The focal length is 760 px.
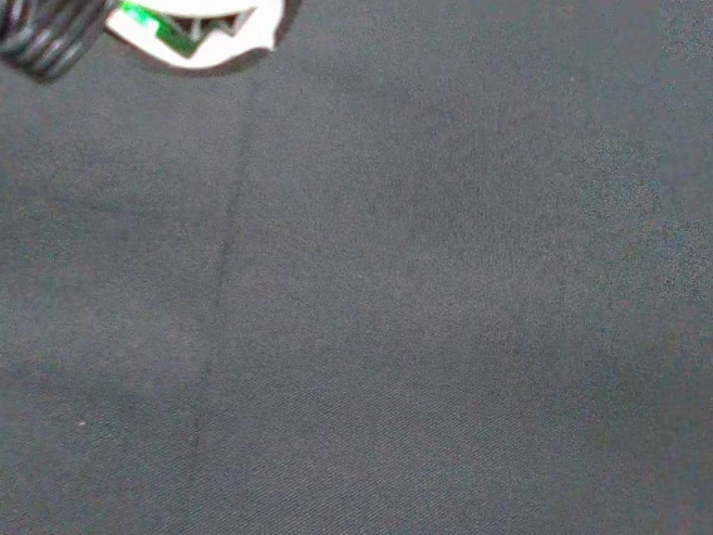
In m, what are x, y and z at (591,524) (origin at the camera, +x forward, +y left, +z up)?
(0.247, -0.075, -0.082)

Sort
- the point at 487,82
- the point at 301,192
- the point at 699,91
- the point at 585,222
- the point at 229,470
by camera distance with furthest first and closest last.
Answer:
the point at 699,91 > the point at 487,82 > the point at 585,222 > the point at 301,192 > the point at 229,470

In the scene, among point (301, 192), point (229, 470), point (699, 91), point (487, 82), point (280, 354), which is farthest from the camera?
point (699, 91)

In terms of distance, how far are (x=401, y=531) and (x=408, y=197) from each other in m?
0.12

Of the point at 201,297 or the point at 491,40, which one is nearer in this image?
the point at 201,297

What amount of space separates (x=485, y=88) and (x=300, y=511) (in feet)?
0.65

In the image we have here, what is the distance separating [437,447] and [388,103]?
0.14 m

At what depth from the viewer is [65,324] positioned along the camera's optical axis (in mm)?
228

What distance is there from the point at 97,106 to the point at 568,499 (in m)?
0.21

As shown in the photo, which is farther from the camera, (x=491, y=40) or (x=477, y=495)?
(x=491, y=40)

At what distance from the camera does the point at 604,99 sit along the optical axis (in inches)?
13.84

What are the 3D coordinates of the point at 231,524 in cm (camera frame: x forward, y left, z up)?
(21.5, 3.5, -7.2)

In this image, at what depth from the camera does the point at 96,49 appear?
0.28m

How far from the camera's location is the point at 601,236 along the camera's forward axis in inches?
12.22

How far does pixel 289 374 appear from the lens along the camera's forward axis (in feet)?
0.79

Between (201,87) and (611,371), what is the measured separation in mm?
183

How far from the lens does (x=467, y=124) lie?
0.32m

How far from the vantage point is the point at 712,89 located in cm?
37.8

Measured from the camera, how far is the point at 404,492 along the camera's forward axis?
0.768ft

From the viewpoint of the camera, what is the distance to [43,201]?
246mm

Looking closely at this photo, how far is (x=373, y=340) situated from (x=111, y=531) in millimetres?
100

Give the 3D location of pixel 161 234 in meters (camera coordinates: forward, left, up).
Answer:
(0.253, 0.064, 0.011)
